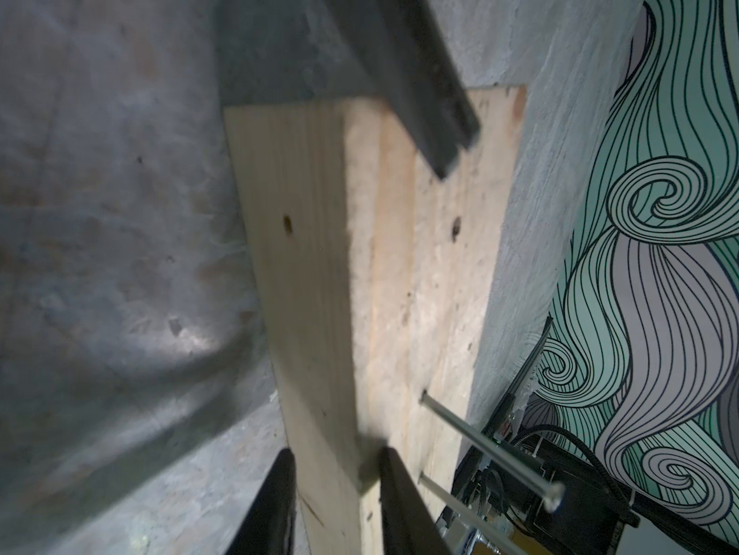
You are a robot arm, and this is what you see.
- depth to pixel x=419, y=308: 83 millimeters.
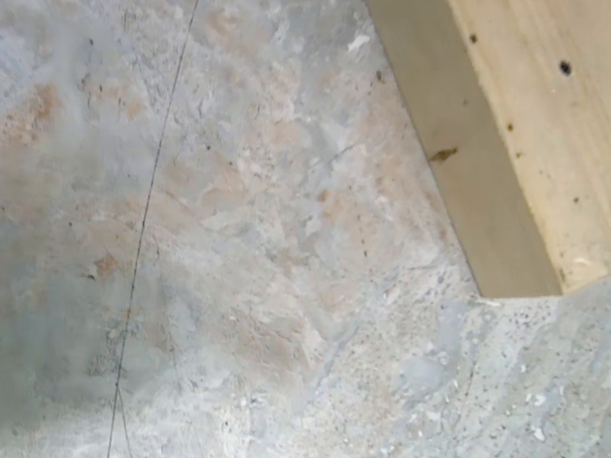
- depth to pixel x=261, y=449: 207 millimeters.
